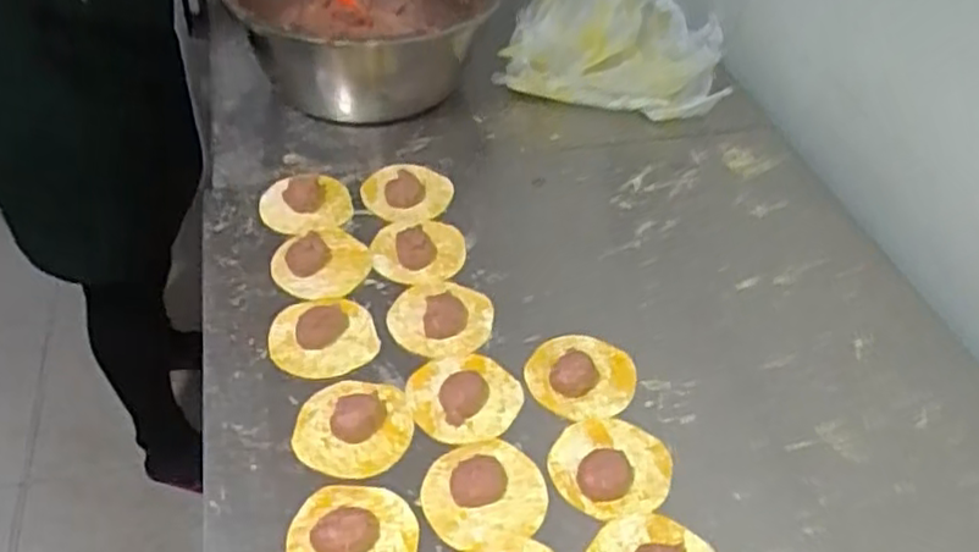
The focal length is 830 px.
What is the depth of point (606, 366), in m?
0.63
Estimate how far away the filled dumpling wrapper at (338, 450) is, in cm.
59.3
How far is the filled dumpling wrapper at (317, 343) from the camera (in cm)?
65.5
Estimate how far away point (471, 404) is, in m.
0.61
